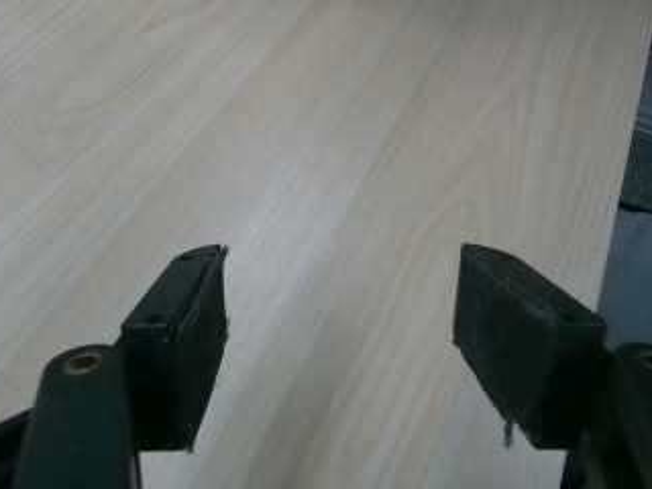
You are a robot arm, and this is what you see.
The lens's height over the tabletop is 164 millimeters.
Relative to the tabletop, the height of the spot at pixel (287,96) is 0 millimeters.
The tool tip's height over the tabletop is 60 millimeters.
